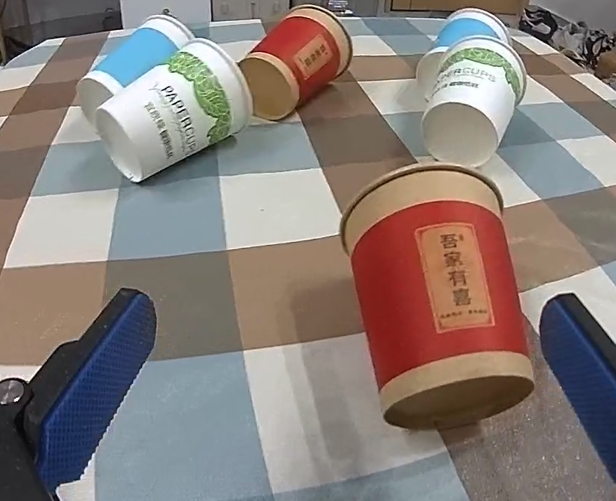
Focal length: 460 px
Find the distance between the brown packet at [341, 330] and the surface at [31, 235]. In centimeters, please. Brown packet not visible.
What's the range from the camera to the green-print white cup at [175, 121] (centimeters)? 25.6
Estimate depth: the red paper cup at [438, 290]. In centimeters, please. 14.5
What distance separates the surface at [463, 424] from the camera (centimeters)? 16.7
Locate a blue cup with one point. [134, 57]
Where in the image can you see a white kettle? No white kettle visible.
